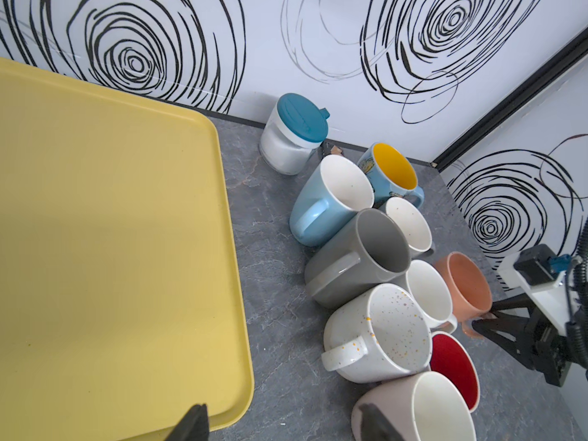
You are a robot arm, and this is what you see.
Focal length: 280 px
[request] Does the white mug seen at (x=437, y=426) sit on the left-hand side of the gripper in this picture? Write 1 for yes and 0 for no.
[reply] 0
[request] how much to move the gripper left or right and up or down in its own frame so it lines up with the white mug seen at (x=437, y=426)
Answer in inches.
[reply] 6.1 right and 7.2 down
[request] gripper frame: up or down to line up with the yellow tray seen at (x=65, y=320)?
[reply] down
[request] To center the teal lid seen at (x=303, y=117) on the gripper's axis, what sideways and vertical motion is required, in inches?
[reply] 1.3 right and 2.9 up
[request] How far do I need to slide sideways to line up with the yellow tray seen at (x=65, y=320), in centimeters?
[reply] 18.5 left
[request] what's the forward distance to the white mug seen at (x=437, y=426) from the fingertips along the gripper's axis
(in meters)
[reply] 0.118
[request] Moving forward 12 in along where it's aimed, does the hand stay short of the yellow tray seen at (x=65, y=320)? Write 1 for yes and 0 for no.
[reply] 0
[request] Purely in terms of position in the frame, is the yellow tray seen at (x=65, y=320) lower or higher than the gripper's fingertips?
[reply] higher
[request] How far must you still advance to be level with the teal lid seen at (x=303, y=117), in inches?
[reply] 15.3
